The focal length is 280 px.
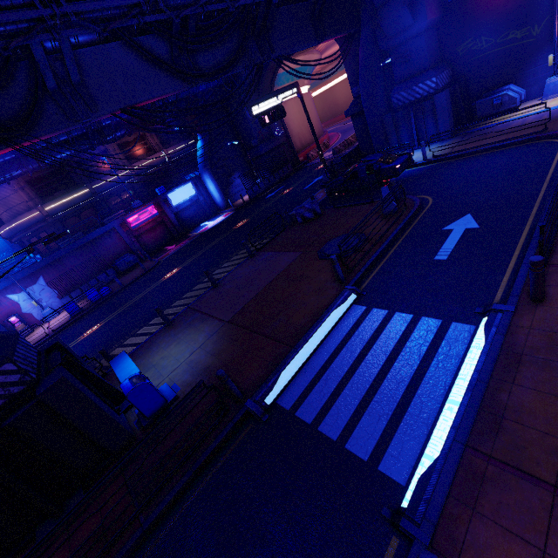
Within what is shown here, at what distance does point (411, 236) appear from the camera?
34.7 feet

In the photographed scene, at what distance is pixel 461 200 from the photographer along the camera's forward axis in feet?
36.7

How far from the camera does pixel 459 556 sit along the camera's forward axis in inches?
138

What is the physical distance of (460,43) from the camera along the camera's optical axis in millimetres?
17703

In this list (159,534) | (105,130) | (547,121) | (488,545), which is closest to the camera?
(488,545)

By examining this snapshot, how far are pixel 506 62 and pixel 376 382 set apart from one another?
22116 millimetres

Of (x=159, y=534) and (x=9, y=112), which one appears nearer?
(x=159, y=534)

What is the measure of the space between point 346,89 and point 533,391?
242 feet

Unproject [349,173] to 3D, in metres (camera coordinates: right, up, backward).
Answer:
(4.18, 6.26, -16.62)

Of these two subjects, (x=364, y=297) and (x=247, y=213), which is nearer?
(x=364, y=297)

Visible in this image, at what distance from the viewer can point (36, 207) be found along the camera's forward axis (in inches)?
1115

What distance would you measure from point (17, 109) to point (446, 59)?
2368 centimetres

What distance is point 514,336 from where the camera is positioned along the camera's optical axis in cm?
550

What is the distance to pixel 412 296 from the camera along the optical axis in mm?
7922

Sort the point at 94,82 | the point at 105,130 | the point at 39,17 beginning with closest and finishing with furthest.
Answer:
the point at 39,17 → the point at 94,82 → the point at 105,130

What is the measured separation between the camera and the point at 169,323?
12961mm

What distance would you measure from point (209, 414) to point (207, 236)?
20.8 metres

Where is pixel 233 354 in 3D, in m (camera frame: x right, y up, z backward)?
(-1.48, -2.44, -9.02)

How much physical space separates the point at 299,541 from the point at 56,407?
20.0ft

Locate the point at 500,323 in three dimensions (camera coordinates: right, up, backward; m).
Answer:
(4.65, -0.94, -5.87)

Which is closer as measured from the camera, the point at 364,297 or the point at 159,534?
the point at 159,534

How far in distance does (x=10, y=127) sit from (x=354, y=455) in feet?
40.7

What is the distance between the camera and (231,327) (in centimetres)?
1046
